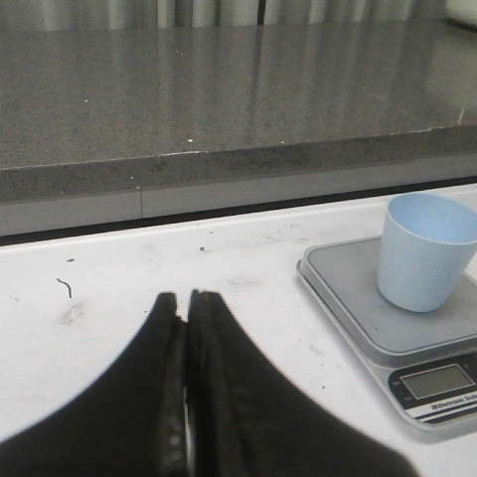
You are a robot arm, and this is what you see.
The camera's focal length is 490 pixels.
Measure longest side of the cup. [mm] 101
